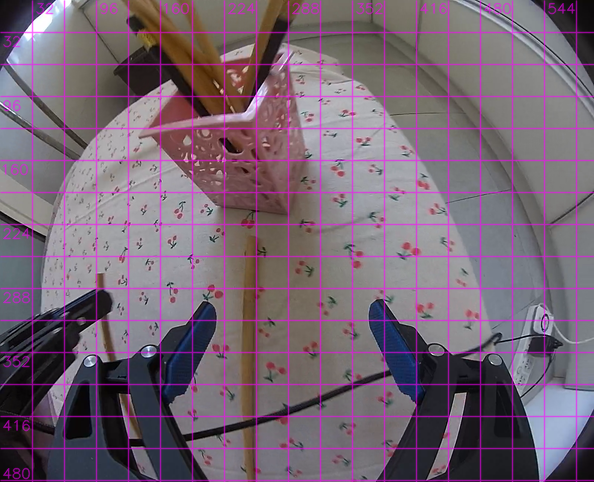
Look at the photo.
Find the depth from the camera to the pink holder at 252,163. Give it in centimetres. 11.9 centimetres.
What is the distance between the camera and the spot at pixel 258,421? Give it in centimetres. 12.9 centimetres.
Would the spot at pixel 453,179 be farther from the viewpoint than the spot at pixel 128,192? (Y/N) Y.
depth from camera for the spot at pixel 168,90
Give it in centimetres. 28.8 centimetres.
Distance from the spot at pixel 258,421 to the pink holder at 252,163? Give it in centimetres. 17.4 centimetres.
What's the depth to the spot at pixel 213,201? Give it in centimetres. 18.2 centimetres.
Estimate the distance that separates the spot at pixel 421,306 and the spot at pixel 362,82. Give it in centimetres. 74.5 centimetres.
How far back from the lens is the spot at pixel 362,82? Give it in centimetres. 58.8 centimetres.
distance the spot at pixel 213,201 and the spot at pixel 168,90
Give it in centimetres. 29.9 centimetres.
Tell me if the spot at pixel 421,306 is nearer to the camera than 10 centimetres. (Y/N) N.
